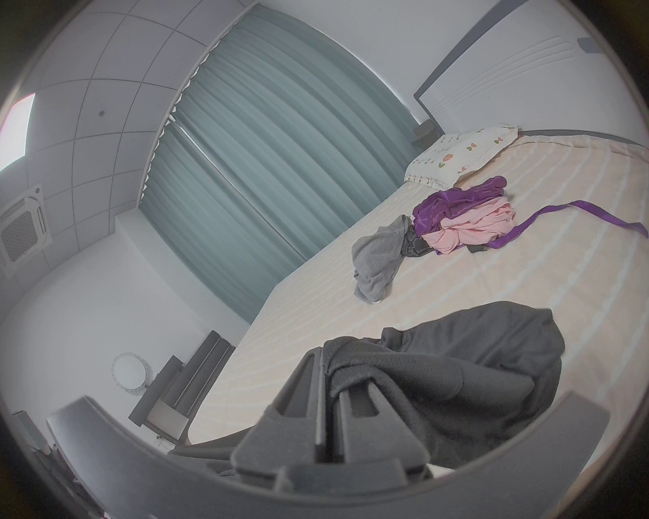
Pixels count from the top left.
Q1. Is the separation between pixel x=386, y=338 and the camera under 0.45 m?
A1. Yes.

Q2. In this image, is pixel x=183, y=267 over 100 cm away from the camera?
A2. Yes.

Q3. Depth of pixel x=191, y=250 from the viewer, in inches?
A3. 84.6

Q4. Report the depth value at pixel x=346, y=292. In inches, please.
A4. 24.7

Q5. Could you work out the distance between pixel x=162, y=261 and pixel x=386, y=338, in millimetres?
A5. 3039

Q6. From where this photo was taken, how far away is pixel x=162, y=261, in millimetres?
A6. 2022

